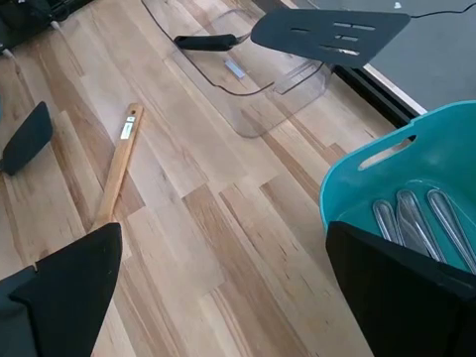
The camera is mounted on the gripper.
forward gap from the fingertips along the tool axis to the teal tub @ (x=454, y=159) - 213 millimeters
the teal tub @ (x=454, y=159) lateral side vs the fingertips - Right
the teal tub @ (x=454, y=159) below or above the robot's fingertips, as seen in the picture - Above
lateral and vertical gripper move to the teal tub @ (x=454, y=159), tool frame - 248 millimeters to the right and 39 millimeters down
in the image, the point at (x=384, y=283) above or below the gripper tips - Below
